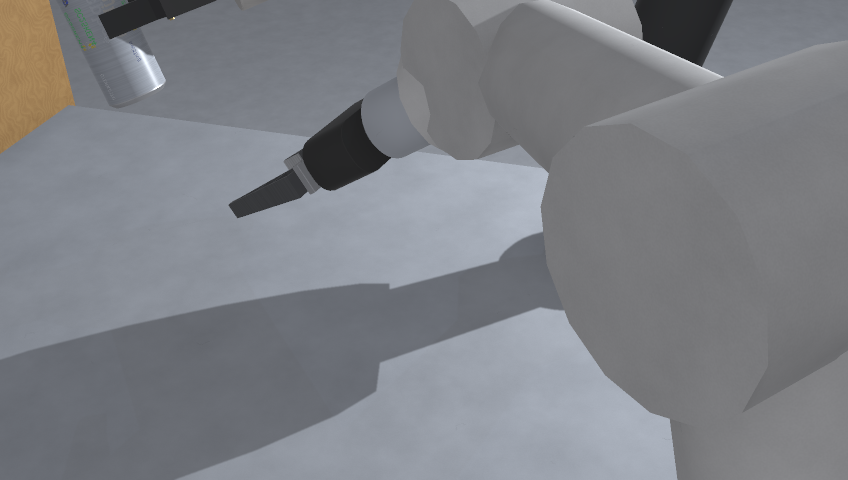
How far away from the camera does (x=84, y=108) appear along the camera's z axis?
1.235 metres

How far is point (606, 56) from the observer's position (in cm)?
43.1

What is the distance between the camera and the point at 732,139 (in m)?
0.287

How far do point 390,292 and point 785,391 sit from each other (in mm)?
595

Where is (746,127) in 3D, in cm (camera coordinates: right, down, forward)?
(9.6, -3.3, 29.2)

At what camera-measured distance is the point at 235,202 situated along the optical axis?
748 mm

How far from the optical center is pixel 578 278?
0.347m

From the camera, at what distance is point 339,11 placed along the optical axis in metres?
3.789

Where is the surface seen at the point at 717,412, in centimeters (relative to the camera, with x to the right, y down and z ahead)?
(9.1, 5.4, 30.6)

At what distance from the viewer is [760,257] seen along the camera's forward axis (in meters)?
0.272

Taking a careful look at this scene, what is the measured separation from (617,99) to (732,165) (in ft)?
0.371

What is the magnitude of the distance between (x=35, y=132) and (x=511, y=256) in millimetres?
621

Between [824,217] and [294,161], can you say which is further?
[294,161]

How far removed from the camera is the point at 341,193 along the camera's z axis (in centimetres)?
104.3

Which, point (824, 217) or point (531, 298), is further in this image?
point (531, 298)

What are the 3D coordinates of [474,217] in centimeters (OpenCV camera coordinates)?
(5.1, -2.3, 99.6)

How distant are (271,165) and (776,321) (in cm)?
87.1

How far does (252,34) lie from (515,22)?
3218 millimetres

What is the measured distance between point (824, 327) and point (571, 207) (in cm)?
9.0

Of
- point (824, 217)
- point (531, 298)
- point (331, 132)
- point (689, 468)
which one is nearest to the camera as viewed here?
point (824, 217)

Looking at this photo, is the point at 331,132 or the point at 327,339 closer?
the point at 331,132

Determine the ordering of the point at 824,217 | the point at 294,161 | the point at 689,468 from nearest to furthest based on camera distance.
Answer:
the point at 824,217, the point at 689,468, the point at 294,161

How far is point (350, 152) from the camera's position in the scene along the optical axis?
662 millimetres
